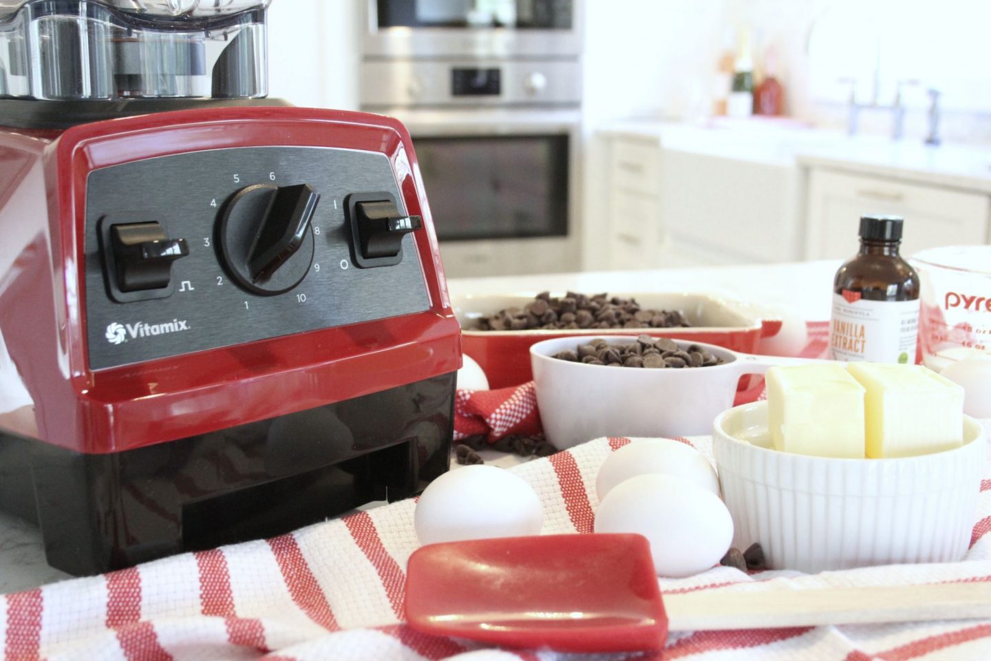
Operator: How far away from the viewer does the red baking dish at pixel <515, 345> sit in metres? No need to be exact. Tell me briefly.
Robot: About 0.92 meters.
Operator: In this image, is the bottle on counter at pixel <876, 298> over 2 meters away from the camera? True or false?
Robot: false
Operator: In this picture, how far from the camera is the white egg at pixel <670, 521> in metres? No need to be exact. Tell me briefly.
Robot: 0.68 meters or so.
Operator: What's the camera's distance to the white fluted ramekin at pixel <846, 498> in metres? No need to be exact. Tell me briefly.
Robot: Close to 0.68 meters.
